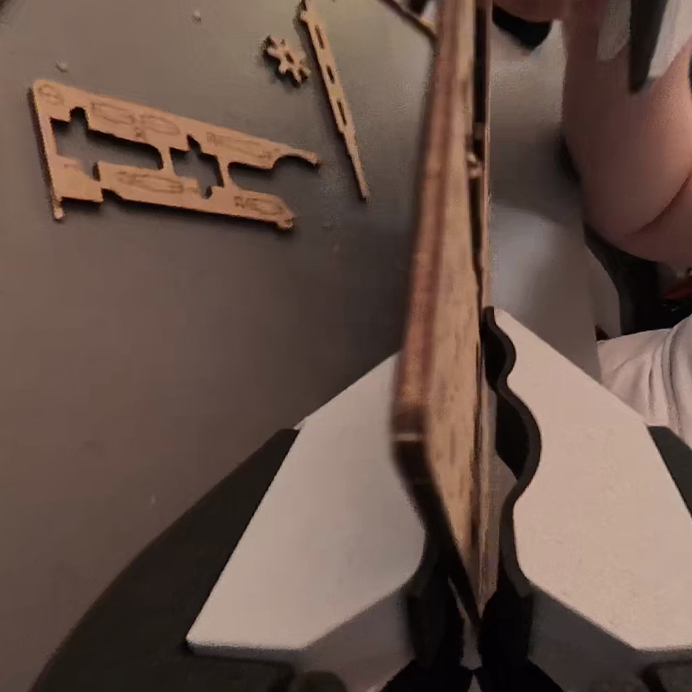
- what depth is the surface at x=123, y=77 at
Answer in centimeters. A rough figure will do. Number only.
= 18
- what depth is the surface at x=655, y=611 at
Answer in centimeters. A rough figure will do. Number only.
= 6
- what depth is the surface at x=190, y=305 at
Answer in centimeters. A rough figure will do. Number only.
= 17
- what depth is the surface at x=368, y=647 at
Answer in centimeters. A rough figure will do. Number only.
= 7
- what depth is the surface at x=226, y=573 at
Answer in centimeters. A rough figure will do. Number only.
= 8
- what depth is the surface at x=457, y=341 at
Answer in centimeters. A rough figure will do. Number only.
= 7
